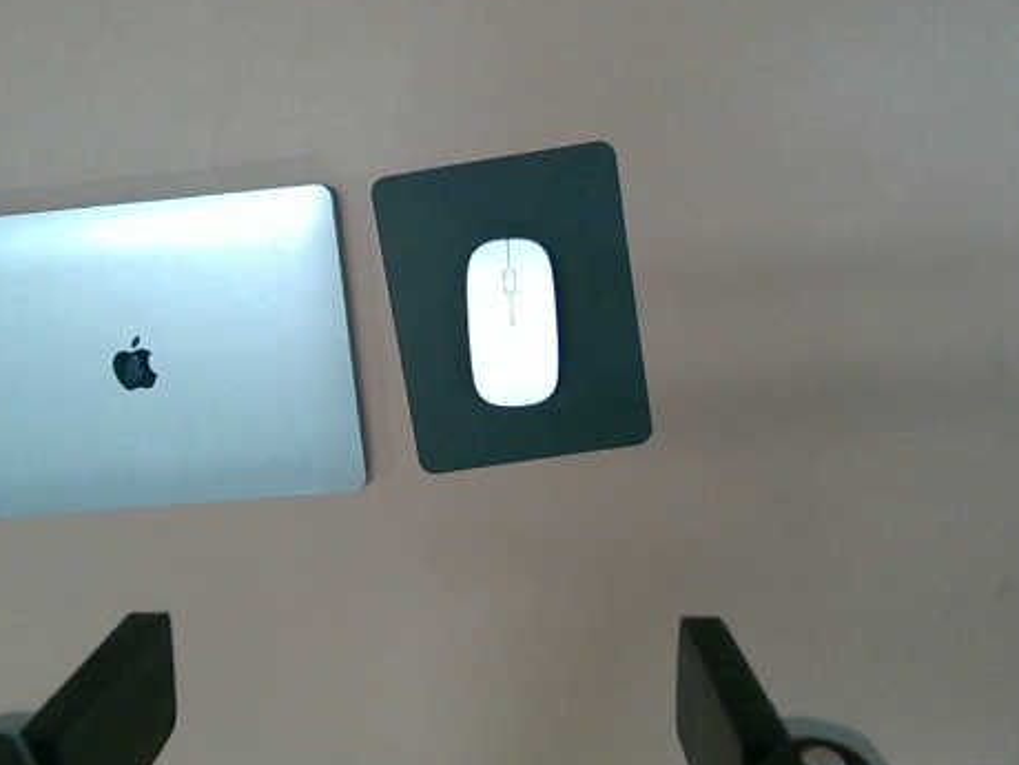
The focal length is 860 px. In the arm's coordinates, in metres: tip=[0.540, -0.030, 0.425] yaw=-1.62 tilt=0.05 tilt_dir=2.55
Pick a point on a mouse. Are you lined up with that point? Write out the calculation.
Mouse: at (512, 335)
Spot straight below the gripper: (480, 346)
Gap right in the picture ≈ 0.022 m
Gap up in the picture ≈ 0.007 m
Picture right, in the arm's axes = (cos(yaw), sin(yaw)) = (cos(-1.62), sin(-1.62)) = (-0.049, -0.999)
Picture up, in the arm's axes = (-sin(yaw), cos(yaw)) = (0.999, -0.049)
Move = gap right * picture right + gap up * picture up = 0.022 * (-0.049, -0.999) + 0.007 * (0.999, -0.049) = (0.006, -0.022) m
Target = tip + move = (0.540, -0.030) + (0.006, -0.022) = (0.546, -0.052) m
Distance to move = sqrt(0.006^2 + (-0.022)^2) = 0.023 m
Lined up (within 0.02 m)? 0.023 >= 0.02, so no
